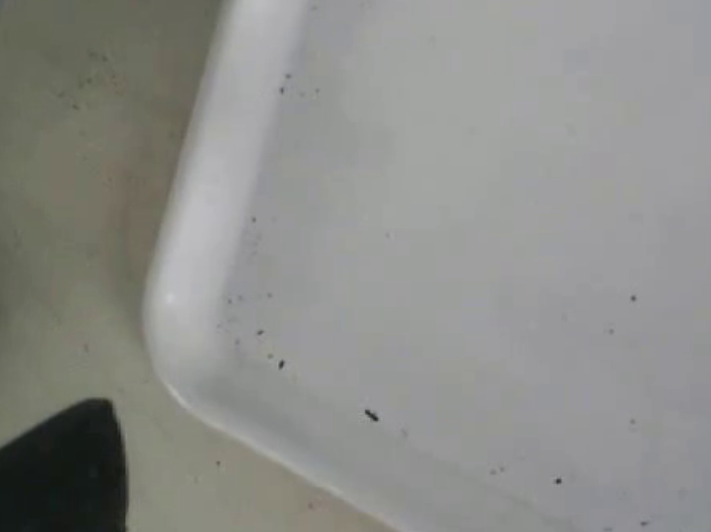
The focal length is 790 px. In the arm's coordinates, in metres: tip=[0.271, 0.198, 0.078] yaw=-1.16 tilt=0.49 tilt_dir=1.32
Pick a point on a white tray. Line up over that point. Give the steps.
White tray: pixel (496, 119)
Going straight down, the gripper lands at: (578, 364)
Gap right in the picture ≈ -0.023 m
Gap up in the picture ≈ 0.060 m
Picture right, in the arm's axes = (cos(yaw), sin(yaw)) = (cos(-1.16), sin(-1.16)) = (0.399, -0.917)
Picture up, in the arm's axes = (-sin(yaw), cos(yaw)) = (0.917, 0.399)
Move = gap right · picture right + gap up · picture up = -0.023 · (0.399, -0.917) + 0.060 · (0.917, 0.399) = (0.046, 0.045) m
Goal = tip + move = (0.271, 0.198) + (0.046, 0.045) = (0.317, 0.243) m
Length of the move = √(0.046² + 0.045²) = 0.064 m
Already lined up (within 0.02 m)? 0.064 ≥ 0.02, so no
